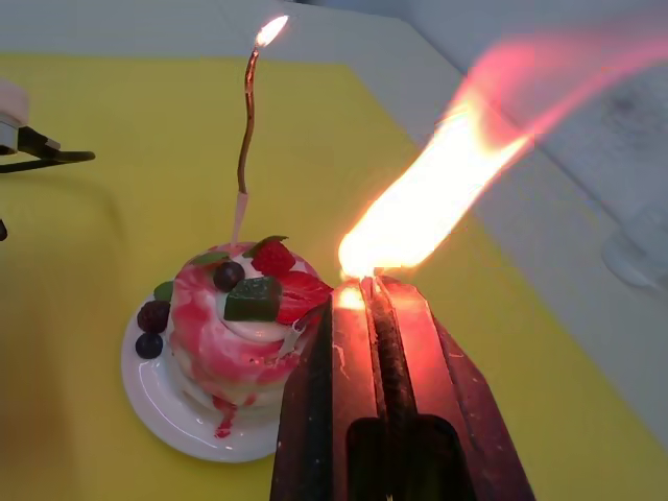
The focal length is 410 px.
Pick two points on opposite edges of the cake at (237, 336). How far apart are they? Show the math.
Real size: about 9.3 cm
Edges: (177, 385), (315, 273)
Size in the image = sqrt((315 - 177)^2 + (385 - 273)^2) = 178 px
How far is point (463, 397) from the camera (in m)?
0.06
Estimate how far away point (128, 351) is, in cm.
22.6
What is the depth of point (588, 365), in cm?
35.6
